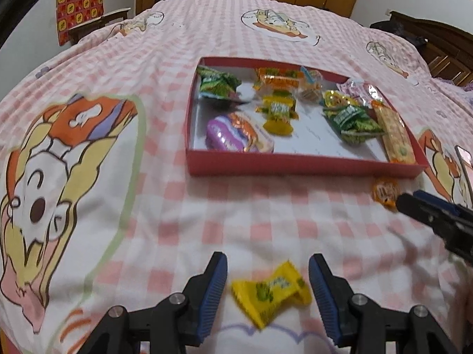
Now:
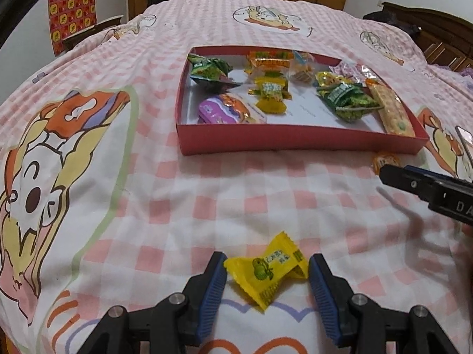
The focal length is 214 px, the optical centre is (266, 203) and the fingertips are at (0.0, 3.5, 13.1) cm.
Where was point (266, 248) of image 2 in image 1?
[270, 275]
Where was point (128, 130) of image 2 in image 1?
[136, 147]
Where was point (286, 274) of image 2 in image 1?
[286, 298]
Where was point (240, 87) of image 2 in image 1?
[248, 104]
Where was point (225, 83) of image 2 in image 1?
[233, 101]
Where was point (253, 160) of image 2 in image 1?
[260, 185]
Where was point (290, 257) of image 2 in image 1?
[291, 283]
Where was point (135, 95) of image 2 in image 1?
[142, 108]
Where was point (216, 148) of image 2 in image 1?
[224, 172]
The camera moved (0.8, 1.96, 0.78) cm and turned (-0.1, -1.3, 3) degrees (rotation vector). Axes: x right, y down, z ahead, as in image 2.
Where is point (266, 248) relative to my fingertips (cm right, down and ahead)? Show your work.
Same point in image 1: (270, 275)
Lens distortion: too large to triangulate
Depth ≈ 11.8 cm
Right of the camera = (x - centre x) * depth / focal length = (266 - 266) * 11.8 / 214 = 0.0 cm
Down from the camera = (y - centre y) * depth / focal length = (248 - 203) * 11.8 / 214 = 2.5 cm
From the fingertips = (right, down, depth) - fingertips = (0.0, 2.5, 11.8) - (0.0, 3.5, 13.1) = (0.0, -1.0, -1.3) cm
Is that point where the fingertips would close? maybe
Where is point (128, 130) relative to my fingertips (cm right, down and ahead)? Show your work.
Same point in image 1: (136, 147)
Lens distortion: too large to triangulate
Depth ≈ 14.5 cm
Right of the camera ≈ -11.5 cm
Down from the camera ≈ -6.1 cm
From the fingertips = (right, down, depth) - fingertips = (-11.5, -6.1, 14.5) - (0.0, 3.5, 13.1) = (-11.5, -9.6, 1.4) cm
Is that point where the fingertips would close? no
